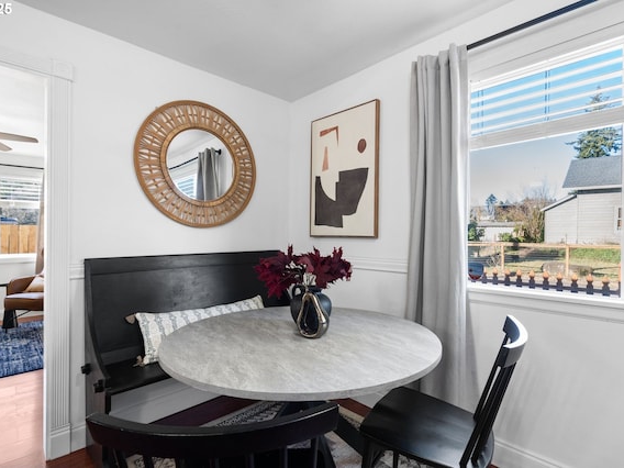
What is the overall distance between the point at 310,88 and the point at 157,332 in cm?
226

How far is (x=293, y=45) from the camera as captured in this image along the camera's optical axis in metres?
2.23

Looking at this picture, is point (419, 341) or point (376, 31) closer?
point (419, 341)

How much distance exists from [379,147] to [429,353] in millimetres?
1573

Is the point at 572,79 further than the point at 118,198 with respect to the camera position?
No

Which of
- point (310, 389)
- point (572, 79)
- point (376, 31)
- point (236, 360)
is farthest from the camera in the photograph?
point (376, 31)

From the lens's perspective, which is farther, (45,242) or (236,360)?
(45,242)

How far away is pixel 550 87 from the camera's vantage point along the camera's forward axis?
1751 mm

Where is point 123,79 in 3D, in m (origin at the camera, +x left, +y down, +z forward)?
(1.24, -1.02, 2.19)

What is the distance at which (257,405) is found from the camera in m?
2.44

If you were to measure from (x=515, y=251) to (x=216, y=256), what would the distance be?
205 cm

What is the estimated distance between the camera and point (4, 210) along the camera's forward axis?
494 cm

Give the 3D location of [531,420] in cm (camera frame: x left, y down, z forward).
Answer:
(-113, 96, 170)

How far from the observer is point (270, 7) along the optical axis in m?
1.85

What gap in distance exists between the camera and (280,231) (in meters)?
3.14

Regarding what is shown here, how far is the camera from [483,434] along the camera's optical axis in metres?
1.08

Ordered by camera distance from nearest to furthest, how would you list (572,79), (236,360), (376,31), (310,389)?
(310,389) → (236,360) → (572,79) → (376,31)

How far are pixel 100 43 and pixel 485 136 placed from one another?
2439mm

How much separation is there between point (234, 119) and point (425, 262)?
1.92 metres

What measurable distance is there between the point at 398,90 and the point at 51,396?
2866 mm

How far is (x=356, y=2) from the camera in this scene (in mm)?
1801

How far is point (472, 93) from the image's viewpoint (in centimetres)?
205

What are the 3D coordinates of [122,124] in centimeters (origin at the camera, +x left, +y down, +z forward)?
(124, -72, 217)
